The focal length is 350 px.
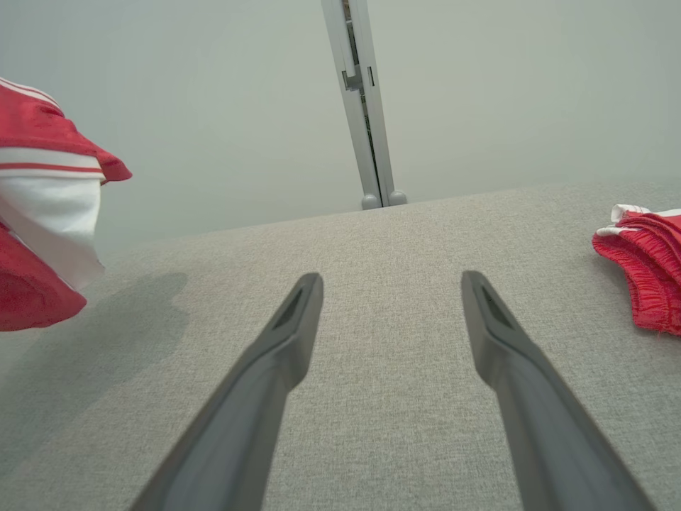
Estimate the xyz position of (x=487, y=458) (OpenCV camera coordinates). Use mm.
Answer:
(80, 111, 182)

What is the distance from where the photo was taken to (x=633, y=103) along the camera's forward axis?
0.613 m

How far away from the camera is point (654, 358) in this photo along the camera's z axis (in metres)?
0.197

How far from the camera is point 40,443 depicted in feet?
0.862

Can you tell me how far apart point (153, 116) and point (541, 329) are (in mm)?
844

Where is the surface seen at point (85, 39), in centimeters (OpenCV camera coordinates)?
(-50.0, -42.4, 71.1)

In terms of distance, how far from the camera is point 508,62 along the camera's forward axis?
62.1 centimetres

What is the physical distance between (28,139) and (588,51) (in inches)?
31.49

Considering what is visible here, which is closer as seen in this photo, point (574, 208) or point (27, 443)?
point (27, 443)

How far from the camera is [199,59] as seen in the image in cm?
70.5

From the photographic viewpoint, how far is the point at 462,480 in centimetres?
17.7

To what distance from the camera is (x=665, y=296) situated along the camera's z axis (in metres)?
0.204

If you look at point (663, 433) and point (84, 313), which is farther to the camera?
point (84, 313)

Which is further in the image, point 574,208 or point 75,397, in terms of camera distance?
point 574,208

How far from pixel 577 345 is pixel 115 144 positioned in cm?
95.0

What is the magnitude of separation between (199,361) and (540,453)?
27.8 centimetres

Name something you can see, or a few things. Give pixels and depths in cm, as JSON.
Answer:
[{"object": "hanging garment", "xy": [4, 213], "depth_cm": 23.2}, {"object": "metal post", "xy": [362, 106], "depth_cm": 71.9}]

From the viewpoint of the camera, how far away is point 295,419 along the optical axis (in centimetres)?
22.7
